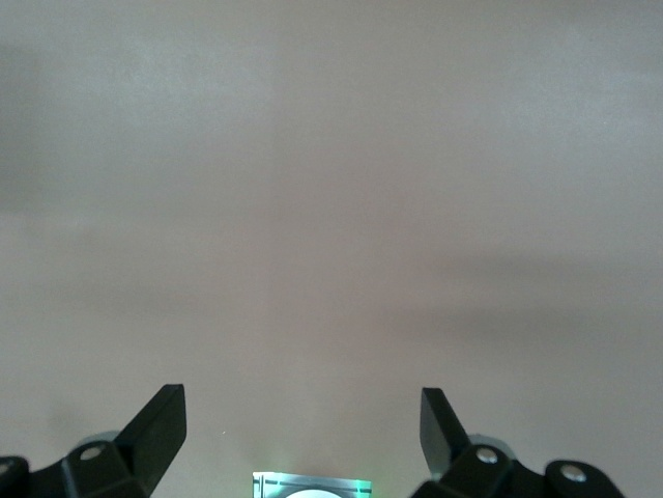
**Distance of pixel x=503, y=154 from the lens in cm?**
52.7

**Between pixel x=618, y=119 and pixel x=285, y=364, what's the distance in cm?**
56.9

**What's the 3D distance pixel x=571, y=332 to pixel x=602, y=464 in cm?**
24.3

